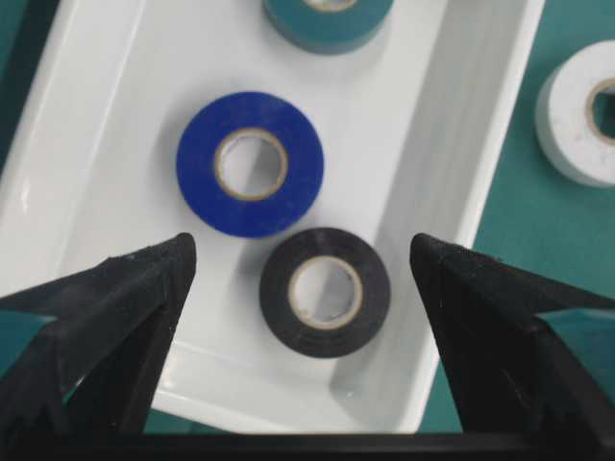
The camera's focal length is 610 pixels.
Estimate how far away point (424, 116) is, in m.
0.33
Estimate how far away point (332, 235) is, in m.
0.31
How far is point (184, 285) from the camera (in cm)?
15.9
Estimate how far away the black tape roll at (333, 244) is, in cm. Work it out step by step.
Real span ≈ 6.5 cm
Edge pixels: (259, 292), (389, 292)
Span in pixels = 389 − 259 = 130 px
Distance = focal length × real span ÷ span in pixels = 610 × 6.5 ÷ 130 = 30.5 cm
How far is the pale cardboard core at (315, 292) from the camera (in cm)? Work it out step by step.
Real span ≈ 3.7 cm
Edge pixels: (288, 292), (362, 292)
Span in pixels = 362 − 288 = 74 px
Distance = focal length × real span ÷ span in pixels = 610 × 3.7 ÷ 74 = 30.5 cm
